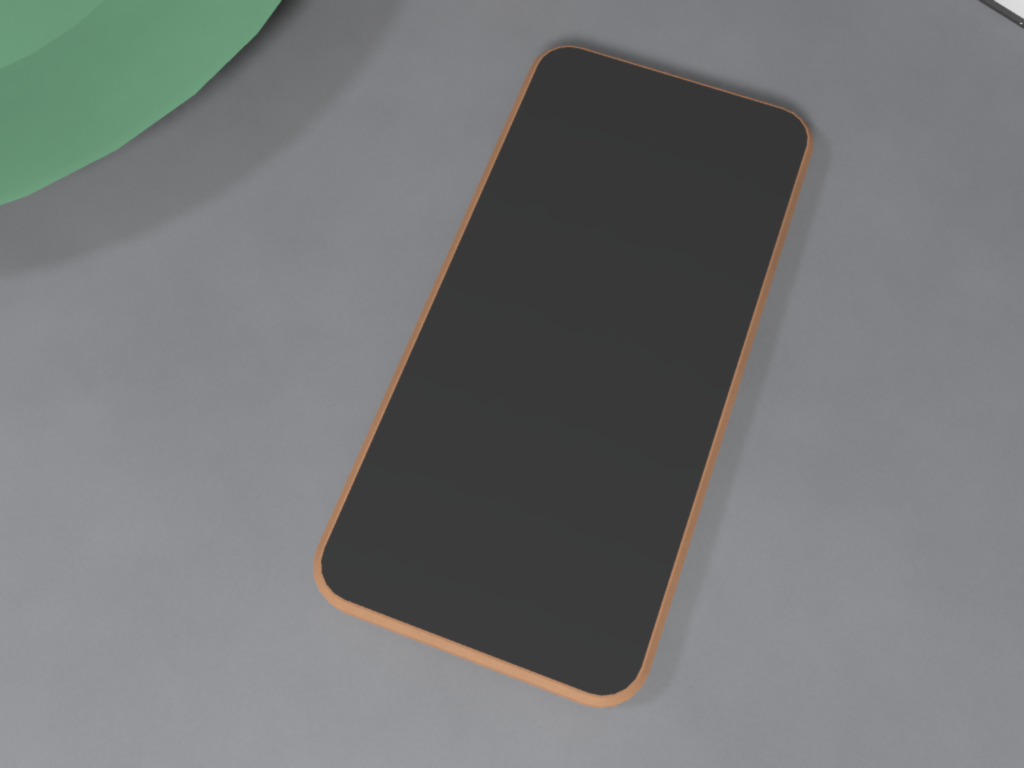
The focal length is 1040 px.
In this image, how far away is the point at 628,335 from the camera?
24.2 cm

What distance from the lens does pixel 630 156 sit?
260mm

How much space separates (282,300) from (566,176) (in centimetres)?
7.6

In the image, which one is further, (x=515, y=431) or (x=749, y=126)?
(x=749, y=126)

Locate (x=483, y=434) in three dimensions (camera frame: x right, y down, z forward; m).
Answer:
(-0.006, 0.011, 0.233)

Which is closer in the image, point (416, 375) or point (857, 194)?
point (416, 375)

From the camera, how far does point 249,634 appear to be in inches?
8.87

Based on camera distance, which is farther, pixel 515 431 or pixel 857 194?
pixel 857 194

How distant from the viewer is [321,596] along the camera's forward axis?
0.749 feet

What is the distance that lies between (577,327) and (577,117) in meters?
0.058

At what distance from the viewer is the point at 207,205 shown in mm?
264

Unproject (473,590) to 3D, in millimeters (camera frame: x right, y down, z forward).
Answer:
(-8, 44, 220)

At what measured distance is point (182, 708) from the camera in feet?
0.721

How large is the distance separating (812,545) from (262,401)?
13.1cm

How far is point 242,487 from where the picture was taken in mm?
237

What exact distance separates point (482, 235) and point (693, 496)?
8.0cm

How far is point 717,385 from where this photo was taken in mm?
237
